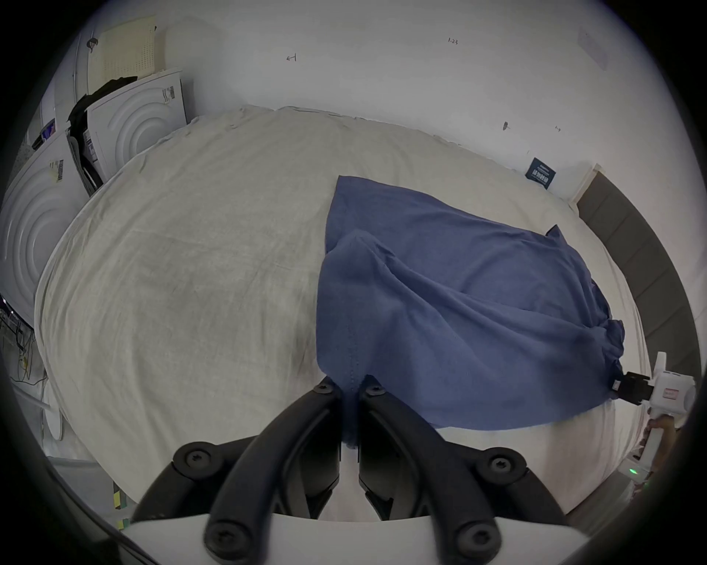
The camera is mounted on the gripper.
What depth does the camera see the point at x=471, y=322 at? Answer in millimetres. No need to be exact. Tell me briefly.
Somewhere near 186 millimeters.

i need the depth for the point at x=224, y=191
Answer in millimetres. No need to be exact. Answer in a sentence.
The depth is 268 millimeters.

When you look at this picture and think about how far things are from the camera, which would you say is nearer, the point at x=220, y=287 or the point at x=378, y=164? Answer in a sentence.
The point at x=220, y=287 is closer.

